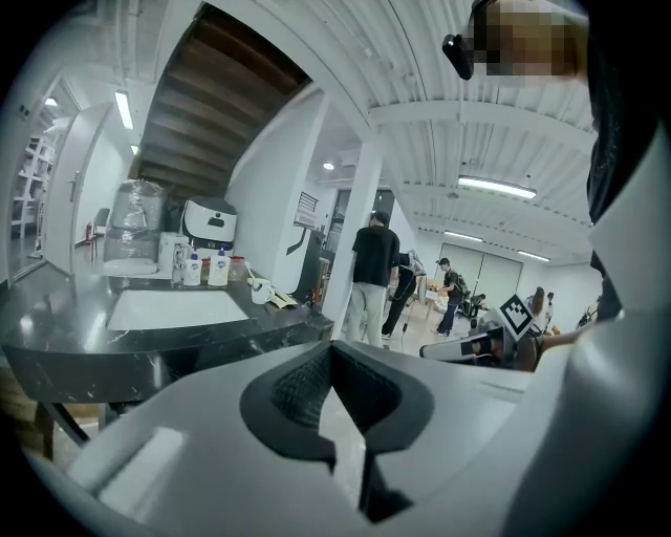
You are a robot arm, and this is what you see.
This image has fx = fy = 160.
Which is farther away in this picture, the spot at (273, 283) or the spot at (425, 138)?
Answer: spot at (425, 138)
how far away is the spot at (275, 300) from the camera in this shot
Answer in meters.
Answer: 0.66
Is the spot at (272, 158) farther from the camera than the spot at (393, 160), or is it the other way around?
Answer: spot at (393, 160)
Could you estimate how far the spot at (268, 156) is from the camera? Answer in meters.
Answer: 1.49
Give an estimate of the distance between the spot at (272, 158) and the spot at (216, 352). Answer in meters.
Answer: 1.80
Checking: how far is the spot at (216, 352) from my camera right now? Answer in meters.
Answer: 0.32
